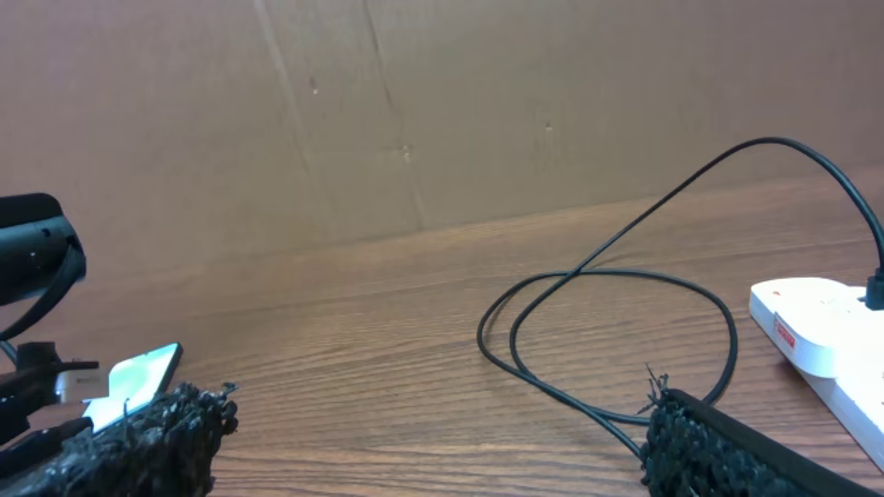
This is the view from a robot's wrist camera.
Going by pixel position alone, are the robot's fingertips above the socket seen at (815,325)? No
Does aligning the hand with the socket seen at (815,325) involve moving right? Yes
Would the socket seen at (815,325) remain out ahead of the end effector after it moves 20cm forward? No
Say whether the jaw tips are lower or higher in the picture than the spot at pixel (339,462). Higher
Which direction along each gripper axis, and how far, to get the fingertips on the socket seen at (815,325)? 22.3cm right; 8.1cm down; 15.1cm forward
